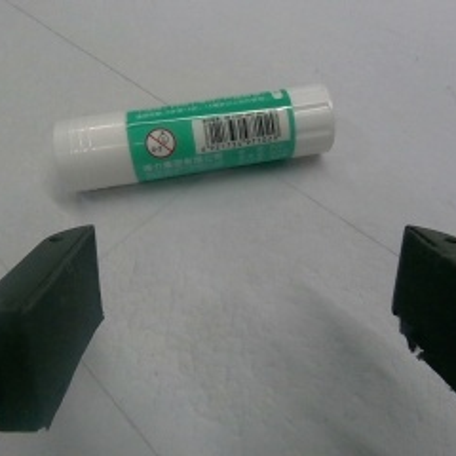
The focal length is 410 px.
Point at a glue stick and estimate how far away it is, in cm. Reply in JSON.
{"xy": [168, 141], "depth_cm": 13.9}
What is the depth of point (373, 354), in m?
0.12
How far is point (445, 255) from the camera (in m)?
0.08
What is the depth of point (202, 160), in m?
0.14
